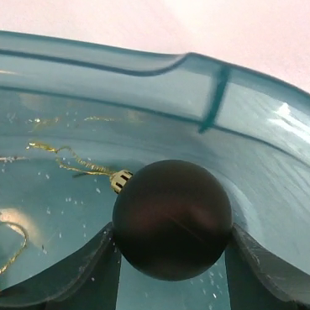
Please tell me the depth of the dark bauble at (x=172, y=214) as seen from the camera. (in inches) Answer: Close to 4.6 inches.
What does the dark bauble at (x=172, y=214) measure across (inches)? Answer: About 1.8 inches across.
